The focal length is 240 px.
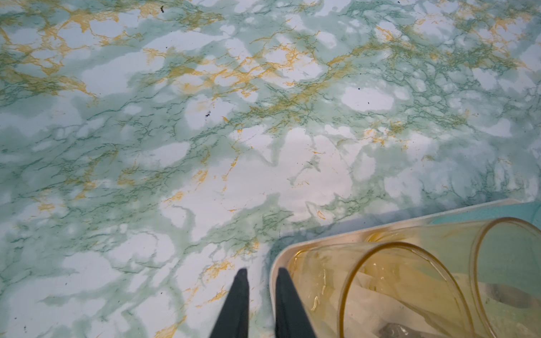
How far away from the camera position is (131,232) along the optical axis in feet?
0.81

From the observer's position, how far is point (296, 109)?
325 mm

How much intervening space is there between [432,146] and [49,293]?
483mm

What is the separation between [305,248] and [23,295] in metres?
0.27

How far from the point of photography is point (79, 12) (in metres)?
0.28

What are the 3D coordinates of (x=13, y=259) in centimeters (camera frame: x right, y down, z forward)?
(-23.8, 7.8, 21.8)

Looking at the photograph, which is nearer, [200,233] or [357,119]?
[200,233]

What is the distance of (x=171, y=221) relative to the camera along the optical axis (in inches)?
10.17

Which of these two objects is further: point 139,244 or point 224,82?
point 224,82

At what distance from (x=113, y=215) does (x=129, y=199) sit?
0.067 feet

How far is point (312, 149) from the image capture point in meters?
0.32

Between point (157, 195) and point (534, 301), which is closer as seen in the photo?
point (534, 301)

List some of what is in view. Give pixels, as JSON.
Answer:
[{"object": "amber glass", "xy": [404, 300]}]

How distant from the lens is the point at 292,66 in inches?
13.33

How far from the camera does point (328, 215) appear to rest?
0.997ft

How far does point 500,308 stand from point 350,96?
0.837ft

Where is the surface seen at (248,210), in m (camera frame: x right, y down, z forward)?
(-0.026, 0.043, 0.281)

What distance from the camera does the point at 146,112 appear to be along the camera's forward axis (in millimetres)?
274
